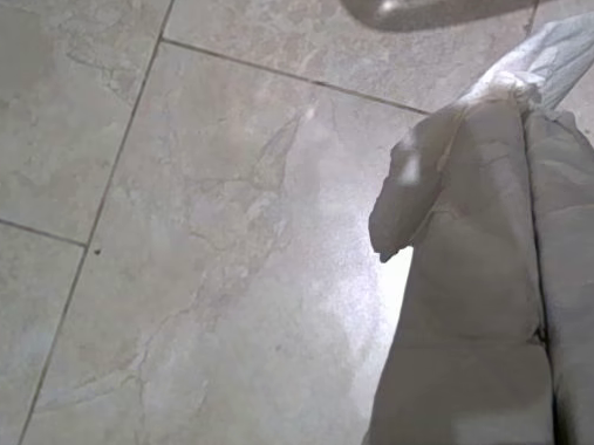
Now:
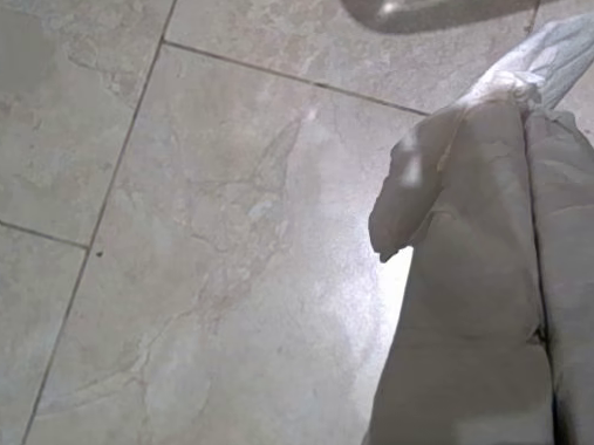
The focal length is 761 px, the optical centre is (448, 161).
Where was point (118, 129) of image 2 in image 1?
[117, 127]
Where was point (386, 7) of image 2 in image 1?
[385, 5]
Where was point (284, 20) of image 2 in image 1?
[282, 18]
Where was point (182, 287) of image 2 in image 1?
[180, 285]
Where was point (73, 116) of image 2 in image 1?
[71, 114]
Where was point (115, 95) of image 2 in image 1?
[113, 93]
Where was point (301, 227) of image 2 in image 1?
[300, 226]
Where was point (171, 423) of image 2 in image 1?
[169, 421]
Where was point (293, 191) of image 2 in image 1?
[292, 189]
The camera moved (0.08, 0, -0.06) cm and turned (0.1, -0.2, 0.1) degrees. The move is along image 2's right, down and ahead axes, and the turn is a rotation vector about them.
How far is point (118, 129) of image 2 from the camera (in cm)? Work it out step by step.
Match in image 1: (117, 127)
Lens distortion: small
With the camera's turn undone = (117, 127) rotated by (-0.1, 0.2, -0.1) degrees = (120, 129)
Disparity in x = 120 - 118 = 2 px, too small to triangulate
Depth: about 72.1 cm
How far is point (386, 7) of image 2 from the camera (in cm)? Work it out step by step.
Match in image 1: (385, 5)
Lens distortion: small
With the camera's turn undone = (385, 5) rotated by (-0.1, 0.2, -0.1) degrees = (387, 7)
Disparity in x = 387 - 386 = 1 px, too small to triangulate
Depth: about 74.2 cm
